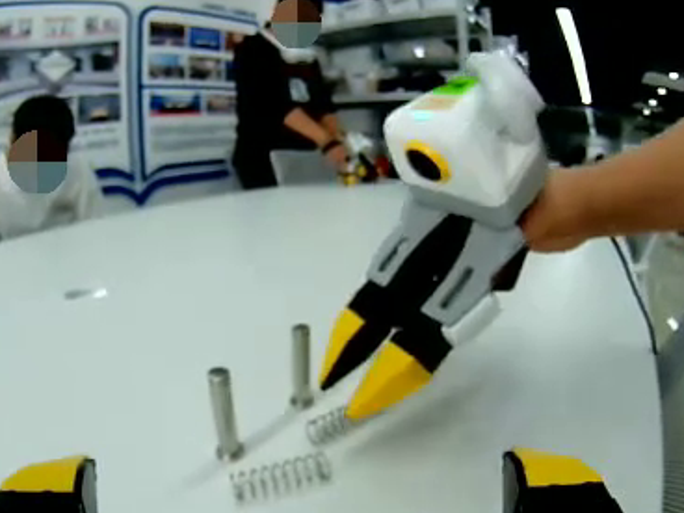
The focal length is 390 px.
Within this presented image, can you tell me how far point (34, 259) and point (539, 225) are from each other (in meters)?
0.768

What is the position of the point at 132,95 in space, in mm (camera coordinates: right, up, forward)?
(-1212, 984, 1970)

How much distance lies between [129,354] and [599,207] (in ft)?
1.255

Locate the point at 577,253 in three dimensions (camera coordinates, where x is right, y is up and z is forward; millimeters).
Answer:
(458, 11, 666)

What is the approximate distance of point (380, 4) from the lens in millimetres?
2290

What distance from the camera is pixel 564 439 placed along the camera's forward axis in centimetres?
21.3

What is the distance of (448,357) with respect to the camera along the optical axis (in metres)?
0.321

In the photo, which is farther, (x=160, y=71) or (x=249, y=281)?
(x=160, y=71)

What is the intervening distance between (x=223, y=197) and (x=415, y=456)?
3.687ft

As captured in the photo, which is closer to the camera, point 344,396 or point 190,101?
point 344,396

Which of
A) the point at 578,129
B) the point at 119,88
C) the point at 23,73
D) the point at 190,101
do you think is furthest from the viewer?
the point at 578,129

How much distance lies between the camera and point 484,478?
0.189 m

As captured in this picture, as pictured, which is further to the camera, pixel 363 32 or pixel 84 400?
pixel 363 32

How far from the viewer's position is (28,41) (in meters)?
1.357

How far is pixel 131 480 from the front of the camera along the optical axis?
171mm

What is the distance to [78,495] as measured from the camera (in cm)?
6.7

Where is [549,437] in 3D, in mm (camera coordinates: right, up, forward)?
(142, -117, 217)

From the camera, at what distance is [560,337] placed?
13.87 inches

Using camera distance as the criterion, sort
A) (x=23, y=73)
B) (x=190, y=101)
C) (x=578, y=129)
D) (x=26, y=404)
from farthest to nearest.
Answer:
1. (x=578, y=129)
2. (x=190, y=101)
3. (x=23, y=73)
4. (x=26, y=404)

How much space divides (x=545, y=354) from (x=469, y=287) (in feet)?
0.624

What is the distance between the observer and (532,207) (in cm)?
20.4

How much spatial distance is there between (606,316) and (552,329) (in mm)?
103

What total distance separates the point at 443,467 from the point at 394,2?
2718 millimetres
